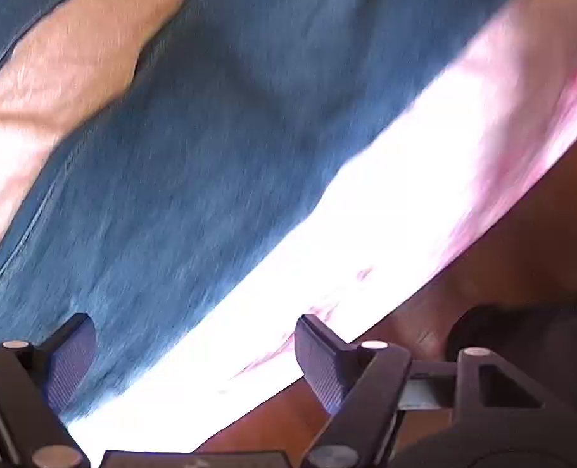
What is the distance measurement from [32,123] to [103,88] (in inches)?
3.07

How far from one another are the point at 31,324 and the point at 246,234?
16.3cm

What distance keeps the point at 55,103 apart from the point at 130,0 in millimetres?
109

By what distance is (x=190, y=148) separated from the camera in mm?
288

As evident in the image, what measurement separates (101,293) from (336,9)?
0.24 metres

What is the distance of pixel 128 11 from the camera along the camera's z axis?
13.55 inches

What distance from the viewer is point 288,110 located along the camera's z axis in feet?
0.95

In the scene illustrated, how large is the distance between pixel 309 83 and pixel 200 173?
0.292 feet

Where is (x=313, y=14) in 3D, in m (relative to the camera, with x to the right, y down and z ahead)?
(0.020, -0.142, 0.287)

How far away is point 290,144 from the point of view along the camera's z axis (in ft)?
0.95

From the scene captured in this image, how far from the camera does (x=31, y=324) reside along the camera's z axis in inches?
11.44

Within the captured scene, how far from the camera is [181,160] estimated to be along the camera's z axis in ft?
0.94

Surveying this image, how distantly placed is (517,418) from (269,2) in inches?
11.46

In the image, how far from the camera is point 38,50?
14.55 inches

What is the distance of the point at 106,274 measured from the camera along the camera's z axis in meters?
0.29

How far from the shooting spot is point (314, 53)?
0.29 m

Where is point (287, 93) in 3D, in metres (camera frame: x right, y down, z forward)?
(0.001, -0.087, 0.288)

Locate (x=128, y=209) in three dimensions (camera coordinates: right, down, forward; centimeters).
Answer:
(-10.1, -1.6, 28.8)
